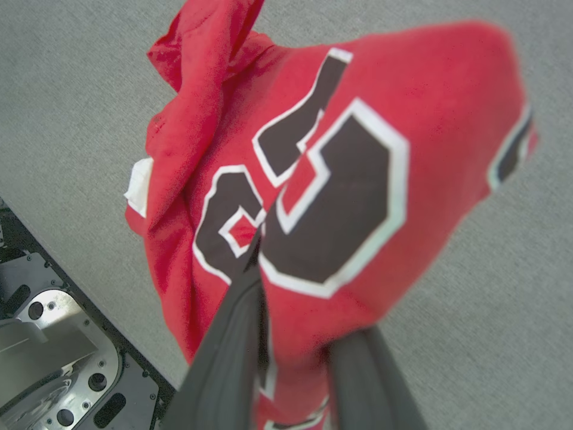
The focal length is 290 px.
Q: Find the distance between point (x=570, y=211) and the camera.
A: ~20.7 centimetres
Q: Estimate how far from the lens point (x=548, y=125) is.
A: ~21.6 centimetres
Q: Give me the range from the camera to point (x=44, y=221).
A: ~24.7 centimetres
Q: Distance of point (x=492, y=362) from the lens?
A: ~19.9 centimetres
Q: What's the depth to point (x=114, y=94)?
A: ~23.3 centimetres
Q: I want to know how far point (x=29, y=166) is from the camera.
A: ~24.6 centimetres
